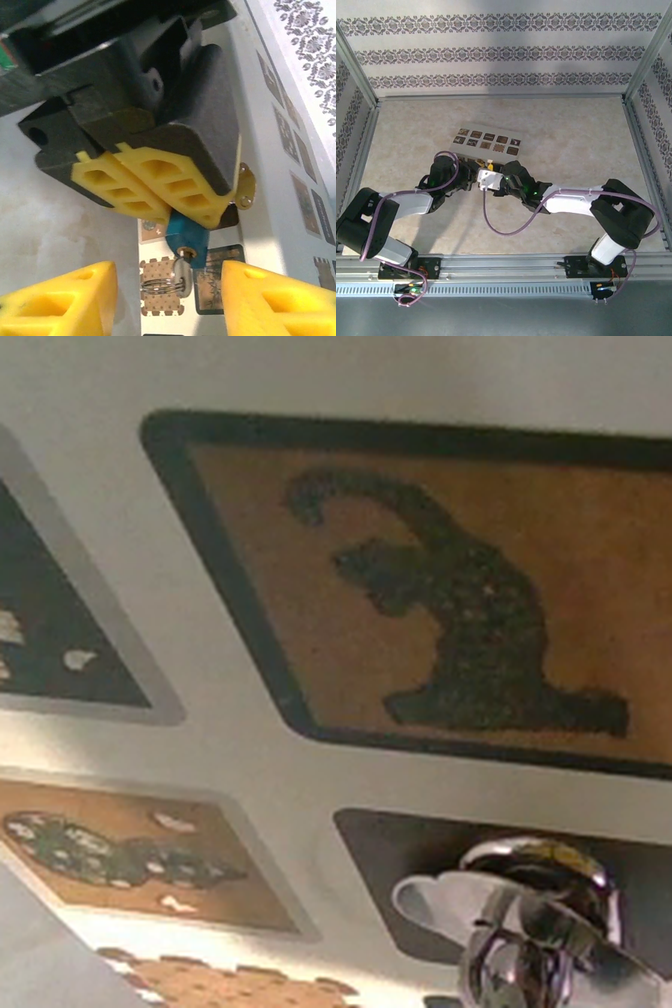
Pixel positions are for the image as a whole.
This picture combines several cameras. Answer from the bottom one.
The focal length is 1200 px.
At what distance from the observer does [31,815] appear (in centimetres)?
10.3

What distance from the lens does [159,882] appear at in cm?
10.6

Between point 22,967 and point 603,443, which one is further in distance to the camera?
point 22,967

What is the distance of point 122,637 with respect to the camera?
73mm

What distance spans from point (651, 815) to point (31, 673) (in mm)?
41

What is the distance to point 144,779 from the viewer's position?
9.0 cm

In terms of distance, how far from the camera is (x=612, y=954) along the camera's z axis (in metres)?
0.083

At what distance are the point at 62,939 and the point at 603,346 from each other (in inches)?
6.69

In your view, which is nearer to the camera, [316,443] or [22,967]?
[316,443]

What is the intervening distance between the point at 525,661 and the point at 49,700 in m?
0.038

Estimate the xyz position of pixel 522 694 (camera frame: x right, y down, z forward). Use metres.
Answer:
(0.010, 0.001, 0.063)

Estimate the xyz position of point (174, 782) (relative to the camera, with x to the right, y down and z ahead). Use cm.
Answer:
(-1.1, 0.8, 8.9)

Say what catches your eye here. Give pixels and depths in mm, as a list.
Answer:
- patterned card (470, 595): 58 mm

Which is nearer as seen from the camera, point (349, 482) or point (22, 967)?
point (349, 482)

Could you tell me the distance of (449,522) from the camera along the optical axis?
0.177ft

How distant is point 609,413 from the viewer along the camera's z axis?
46 mm

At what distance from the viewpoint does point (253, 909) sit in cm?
10.3
